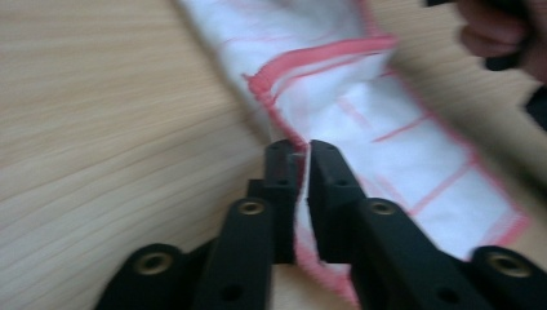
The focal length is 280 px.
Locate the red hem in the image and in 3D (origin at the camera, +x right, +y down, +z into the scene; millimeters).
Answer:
(303,248), at (12, 38, 115)

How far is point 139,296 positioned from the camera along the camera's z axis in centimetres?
5.0

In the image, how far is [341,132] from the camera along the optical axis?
17.8cm

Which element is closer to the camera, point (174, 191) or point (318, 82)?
point (174, 191)

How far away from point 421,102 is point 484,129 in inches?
2.48

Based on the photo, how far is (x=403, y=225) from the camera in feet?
0.211

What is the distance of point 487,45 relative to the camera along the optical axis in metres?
0.181

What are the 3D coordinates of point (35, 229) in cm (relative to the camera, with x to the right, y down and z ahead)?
(-8.9, 2.8, 10.4)

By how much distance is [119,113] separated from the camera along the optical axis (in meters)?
0.139

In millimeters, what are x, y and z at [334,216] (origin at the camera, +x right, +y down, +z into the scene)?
(16, 16, 76)

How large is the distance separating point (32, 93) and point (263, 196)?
129mm

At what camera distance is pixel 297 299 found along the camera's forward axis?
0.119 meters

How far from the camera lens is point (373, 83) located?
8.53 inches

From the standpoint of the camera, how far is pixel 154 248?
62mm

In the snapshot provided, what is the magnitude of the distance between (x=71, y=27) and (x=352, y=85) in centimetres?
17.9

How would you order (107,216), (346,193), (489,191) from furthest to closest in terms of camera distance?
(489,191), (107,216), (346,193)

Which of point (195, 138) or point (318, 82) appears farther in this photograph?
point (318, 82)

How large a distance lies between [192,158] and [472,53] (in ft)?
0.654
